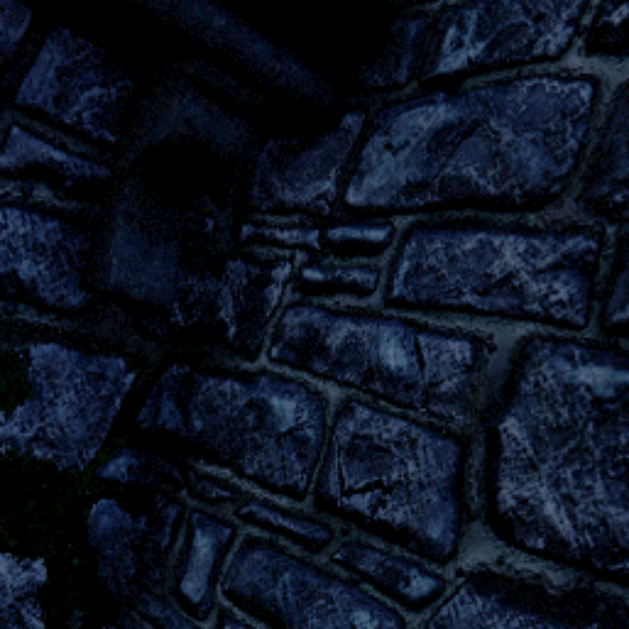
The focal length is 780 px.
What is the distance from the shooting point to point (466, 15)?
2.95 metres

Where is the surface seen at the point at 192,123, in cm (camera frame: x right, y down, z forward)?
(-44, -64, 282)

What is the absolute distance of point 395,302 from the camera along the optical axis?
279cm

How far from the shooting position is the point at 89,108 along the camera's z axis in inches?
115

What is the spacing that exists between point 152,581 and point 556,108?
2.30 m

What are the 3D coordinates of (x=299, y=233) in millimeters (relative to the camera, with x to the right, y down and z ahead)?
(-77, -295, 3205)

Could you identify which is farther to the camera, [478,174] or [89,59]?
[89,59]

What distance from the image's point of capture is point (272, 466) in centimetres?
294

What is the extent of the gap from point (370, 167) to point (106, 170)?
98 cm

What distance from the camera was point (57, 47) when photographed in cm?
282

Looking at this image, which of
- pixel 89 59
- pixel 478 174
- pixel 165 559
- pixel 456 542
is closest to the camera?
pixel 456 542

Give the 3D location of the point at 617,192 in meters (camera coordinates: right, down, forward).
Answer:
(0.79, -0.30, 2.39)

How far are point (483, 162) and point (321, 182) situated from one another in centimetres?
69

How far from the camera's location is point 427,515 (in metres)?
2.45

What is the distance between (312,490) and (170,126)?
1.36 metres

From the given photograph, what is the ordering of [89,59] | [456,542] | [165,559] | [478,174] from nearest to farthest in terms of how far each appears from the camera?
1. [456,542]
2. [478,174]
3. [89,59]
4. [165,559]

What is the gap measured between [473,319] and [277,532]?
1.02 metres

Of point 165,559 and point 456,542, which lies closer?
point 456,542

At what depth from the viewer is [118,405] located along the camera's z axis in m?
3.17

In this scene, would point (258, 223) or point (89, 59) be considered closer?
point (89, 59)

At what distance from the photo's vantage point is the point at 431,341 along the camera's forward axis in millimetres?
2639

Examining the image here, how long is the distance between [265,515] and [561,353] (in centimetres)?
119

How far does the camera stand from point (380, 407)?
8.84 ft
